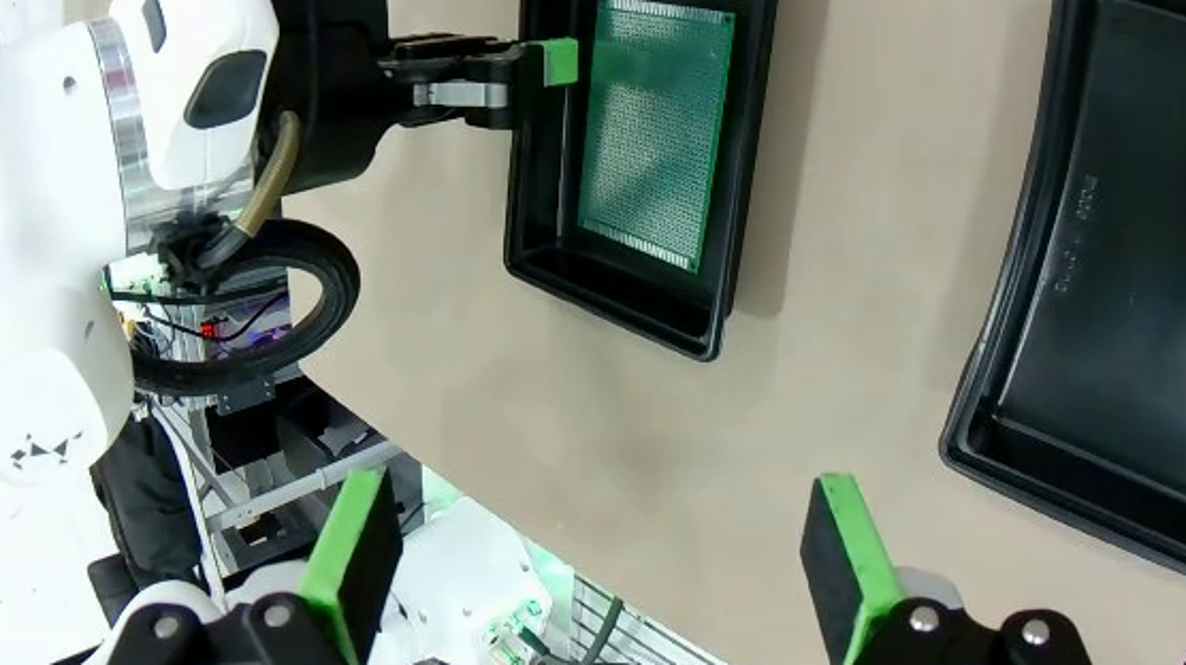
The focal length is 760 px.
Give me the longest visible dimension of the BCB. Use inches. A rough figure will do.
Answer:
5
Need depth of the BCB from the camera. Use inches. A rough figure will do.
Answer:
14
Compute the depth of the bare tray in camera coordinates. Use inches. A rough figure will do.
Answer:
9
